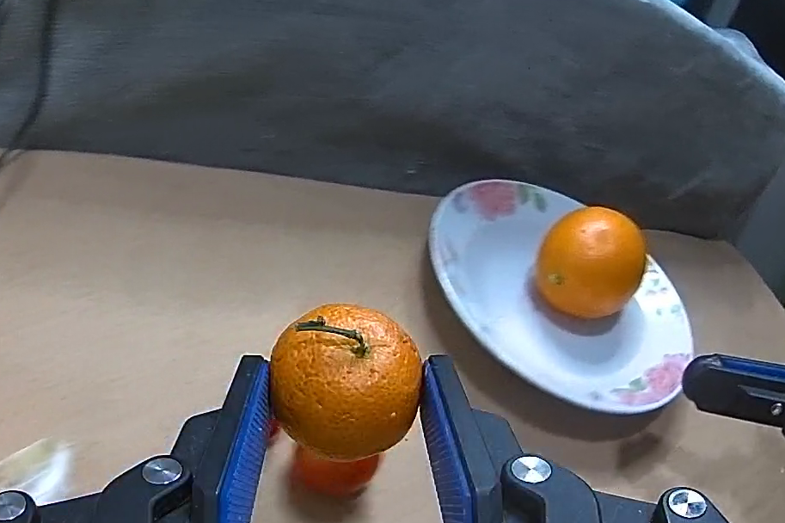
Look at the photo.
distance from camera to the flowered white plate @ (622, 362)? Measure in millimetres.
278 millimetres
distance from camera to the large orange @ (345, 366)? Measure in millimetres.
113 millimetres
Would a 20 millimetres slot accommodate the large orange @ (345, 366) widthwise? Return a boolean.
false
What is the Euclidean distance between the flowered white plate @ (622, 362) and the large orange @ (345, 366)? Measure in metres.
0.238 metres
